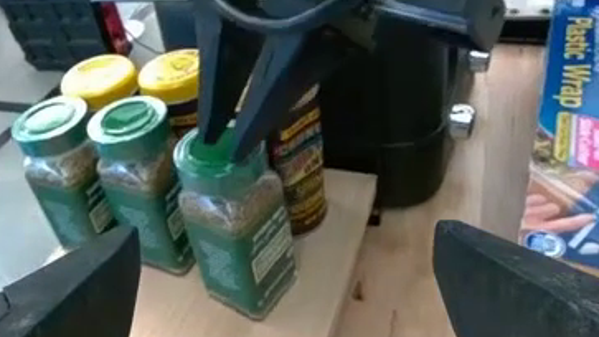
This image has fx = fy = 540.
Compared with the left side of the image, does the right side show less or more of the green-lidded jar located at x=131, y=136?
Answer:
Less.
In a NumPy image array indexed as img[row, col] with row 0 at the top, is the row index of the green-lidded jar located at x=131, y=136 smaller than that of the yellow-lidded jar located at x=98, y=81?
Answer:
No.
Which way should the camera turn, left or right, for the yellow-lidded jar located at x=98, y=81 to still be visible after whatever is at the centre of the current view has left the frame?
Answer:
Left.
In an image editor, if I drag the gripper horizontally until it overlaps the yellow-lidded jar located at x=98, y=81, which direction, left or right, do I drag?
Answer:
Left.
